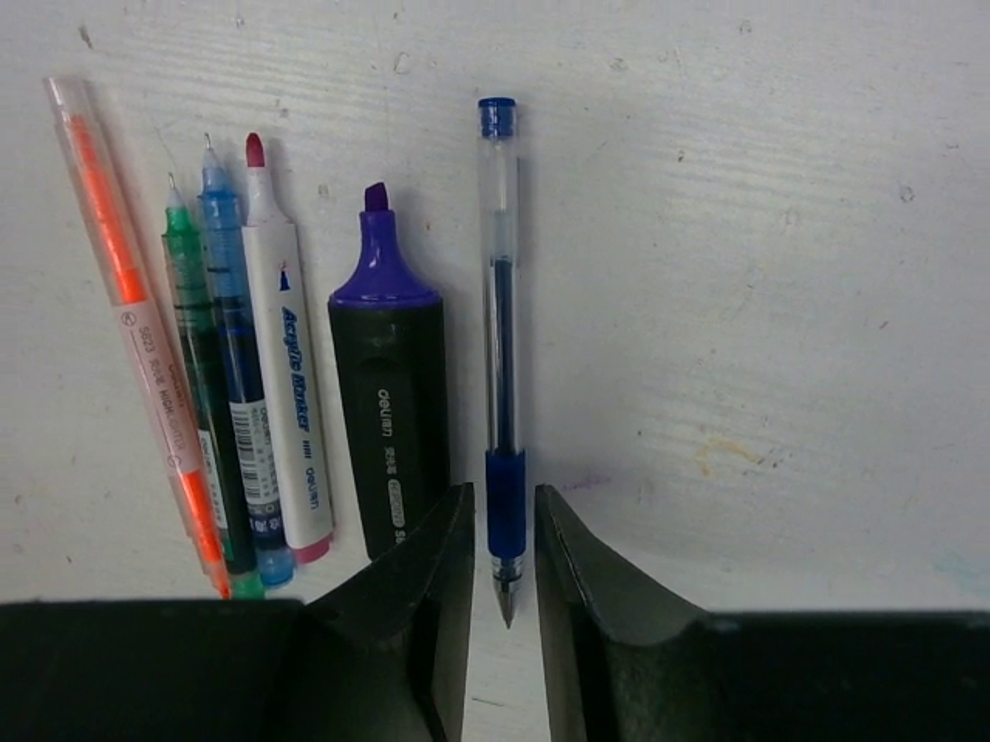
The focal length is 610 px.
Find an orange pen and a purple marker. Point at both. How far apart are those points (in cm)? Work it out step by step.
Orange pen: pixel (98, 192), depth: about 14.6 cm
Purple marker: pixel (387, 316), depth: about 13.8 cm
Gap across the image: about 7.9 cm
Depth gap = 14.6 - 13.8 = 0.8 cm
Distance = sqrt(gap across the image^2 + depth gap^2) = sqrt(7.9^2 + 0.8^2) = 7.9 cm
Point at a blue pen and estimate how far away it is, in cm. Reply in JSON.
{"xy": [218, 200], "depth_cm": 14.3}
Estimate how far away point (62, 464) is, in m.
0.18
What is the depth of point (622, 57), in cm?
13.0
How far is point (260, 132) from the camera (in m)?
0.14
